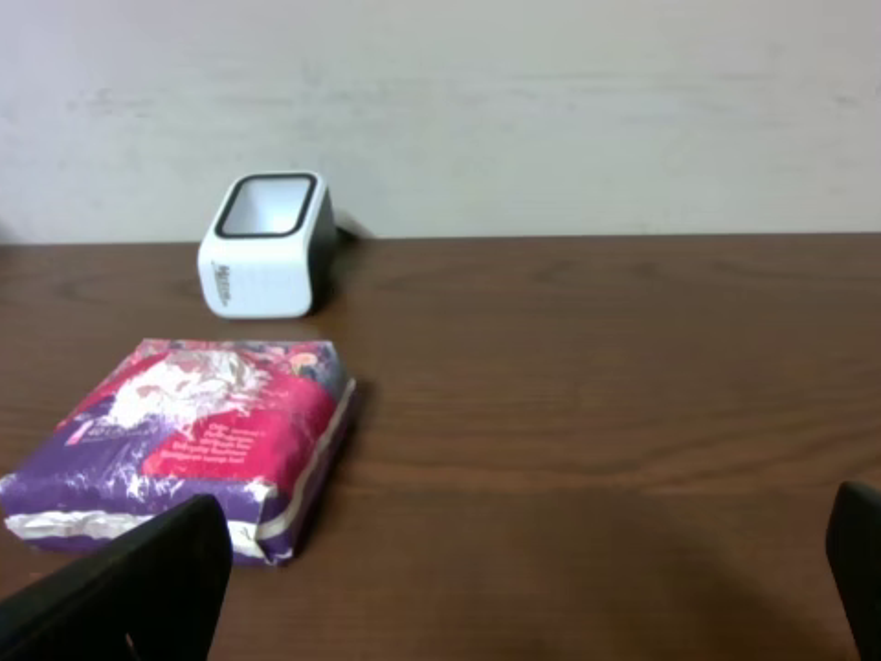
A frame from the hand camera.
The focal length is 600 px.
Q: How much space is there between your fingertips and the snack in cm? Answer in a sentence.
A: The straight-line distance between the gripper tips and the snack is 23.5cm.
